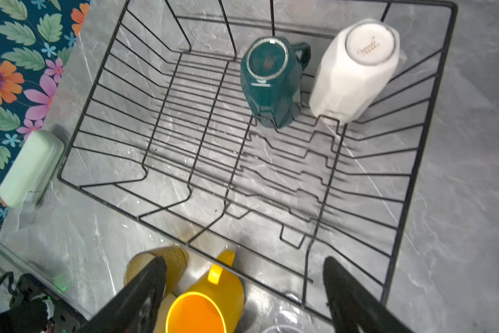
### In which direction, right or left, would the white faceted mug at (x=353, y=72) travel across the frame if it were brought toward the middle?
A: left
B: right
A

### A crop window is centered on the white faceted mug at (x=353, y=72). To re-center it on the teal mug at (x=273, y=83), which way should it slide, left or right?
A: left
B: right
A

